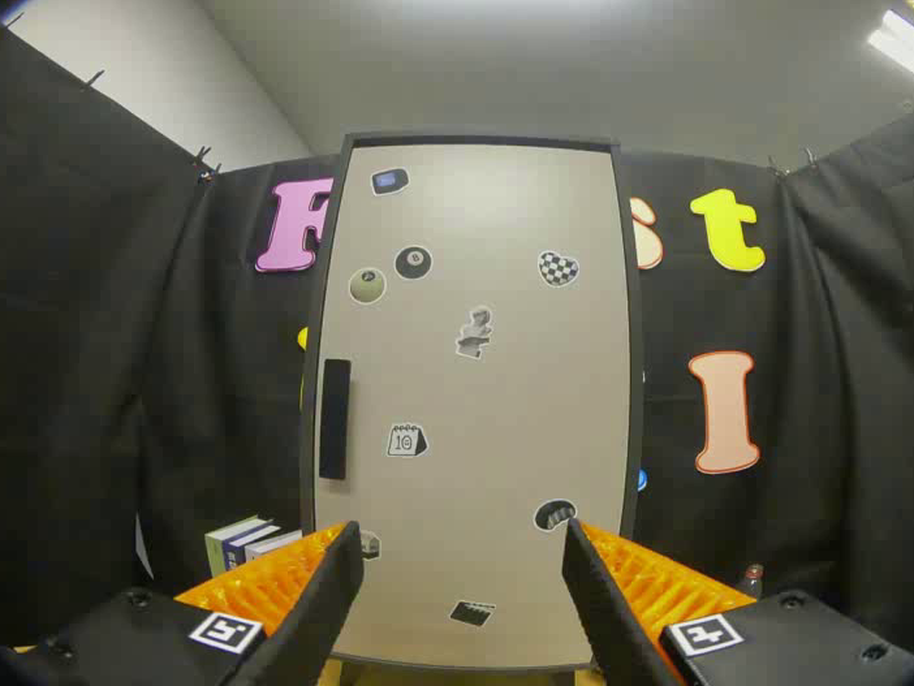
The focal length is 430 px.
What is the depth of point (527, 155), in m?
0.501
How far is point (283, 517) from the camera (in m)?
0.815
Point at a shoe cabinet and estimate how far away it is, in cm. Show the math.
Location: (479, 393)
Opposite edges: (308, 407), (638, 419)
Size in the image = sqrt((638 - 308)^2 + (419 - 407)^2) = 330 px
Real size: about 37.3 cm
Depth = focal length * real size / size in the image = 430 * 37.3 / 330 = 48.6 cm
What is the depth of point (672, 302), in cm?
90.3
